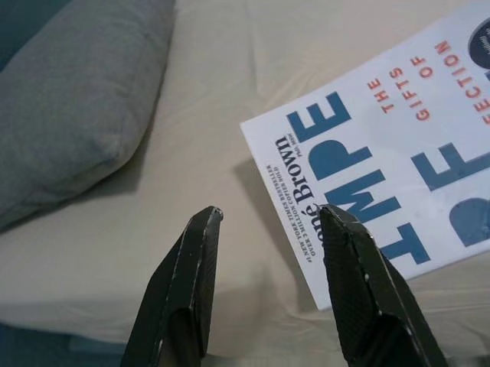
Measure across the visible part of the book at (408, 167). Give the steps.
True size: about 14.3 cm
Endpoints: (364, 63), (449, 263)
Apparent size = sqrt((449 - 364)^2 + (263 - 63)^2) = 217 px
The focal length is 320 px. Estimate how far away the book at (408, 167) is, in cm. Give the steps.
Distance from the camera = focal length * true size / apparent size = 320 * 14.3 / 217 = 21.1 cm
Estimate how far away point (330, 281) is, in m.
0.100
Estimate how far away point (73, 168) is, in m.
0.304
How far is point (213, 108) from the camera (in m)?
0.370
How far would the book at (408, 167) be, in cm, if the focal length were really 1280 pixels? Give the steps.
Distance from the camera = focal length * true size / apparent size = 1280 * 14.3 / 217 = 84.4 cm
